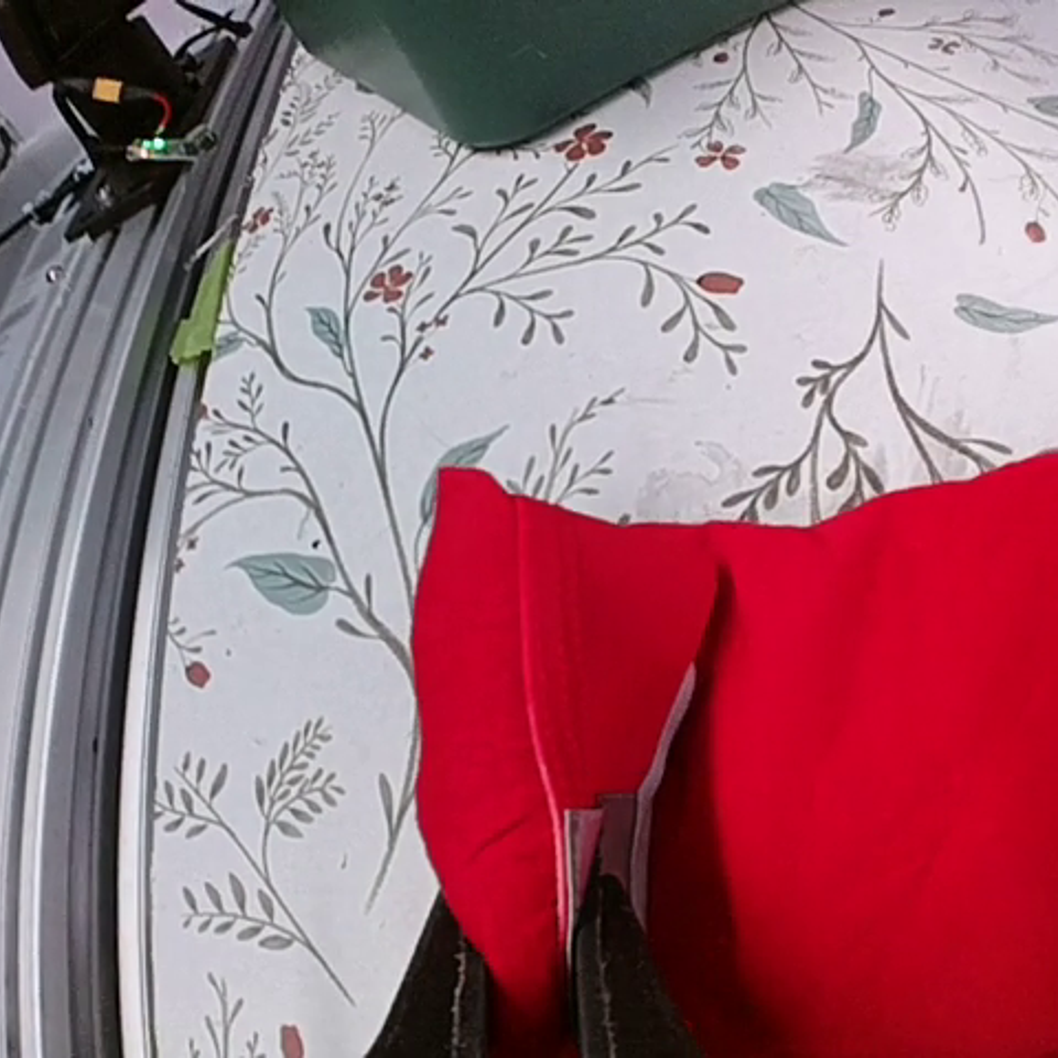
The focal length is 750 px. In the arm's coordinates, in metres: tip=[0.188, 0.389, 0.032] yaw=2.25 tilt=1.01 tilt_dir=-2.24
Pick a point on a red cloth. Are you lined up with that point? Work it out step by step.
Red cloth: pixel (929, 836)
Spot straight below the gripper: (533, 908)
Gap right in the picture ≈ 0.057 m
Gap up in the picture ≈ 0.005 m
Picture right, in the arm's axes = (cos(yaw), sin(yaw)) = (cos(2.25), sin(2.25)) = (-0.628, 0.778)
Picture up, in the arm's axes = (-sin(yaw), cos(yaw)) = (-0.778, -0.628)
Move = gap right · picture right + gap up · picture up = 0.057 · (-0.628, 0.778) + 0.005 · (-0.778, -0.628) = (-0.040, 0.041) m
Target = tip + move = (0.188, 0.389) + (-0.040, 0.041) = (0.148, 0.430) m
Length of the move = √((-0.040)² + 0.041²) = 0.057 m
Lined up (within 0.02 m)? 0.057 ≥ 0.02, so no
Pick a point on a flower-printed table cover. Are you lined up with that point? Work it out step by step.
Flower-printed table cover: pixel (884, 243)
Spot straight below the gripper: (533, 908)
Gap right in the picture ≈ 0.084 m
Gap up in the picture ≈ 0.137 m
Picture right, in the arm's axes = (cos(yaw), sin(yaw)) = (cos(2.25), sin(2.25)) = (-0.628, 0.778)
Picture up, in the arm's axes = (-sin(yaw), cos(yaw)) = (-0.778, -0.628)
Move = gap right · picture right + gap up · picture up = 0.084 · (-0.628, 0.778) + 0.137 · (-0.778, -0.628) = (-0.159, -0.021) m
Target = tip + move = (0.188, 0.389) + (-0.159, -0.021) = (0.029, 0.368) m
Length of the move = √((-0.159)² + (-0.021)²) = 0.160 m
Lined up (within 0.02 m)? 0.160 ≥ 0.02, so no
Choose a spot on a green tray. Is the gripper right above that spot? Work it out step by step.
Green tray: pixel (492, 71)
Spot straight below the gripper: (533, 908)
Gap right in the picture ≈ -0.006 m
Gap up in the picture ≈ 0.214 m
Picture right, in the arm's axes = (cos(yaw), sin(yaw)) = (cos(2.25), sin(2.25)) = (-0.628, 0.778)
Picture up, in the arm's axes = (-sin(yaw), cos(yaw)) = (-0.778, -0.628)
Move = gap right · picture right + gap up · picture up = -0.006 · (-0.628, 0.778) + 0.214 · (-0.778, -0.628) = (-0.163, -0.139) m
Target = tip + move = (0.188, 0.389) + (-0.163, -0.139) = (0.025, 0.250) m
Length of the move = √((-0.163)² + (-0.139)²) = 0.214 m
Lined up (within 0.02 m)? 0.214 ≥ 0.02, so no
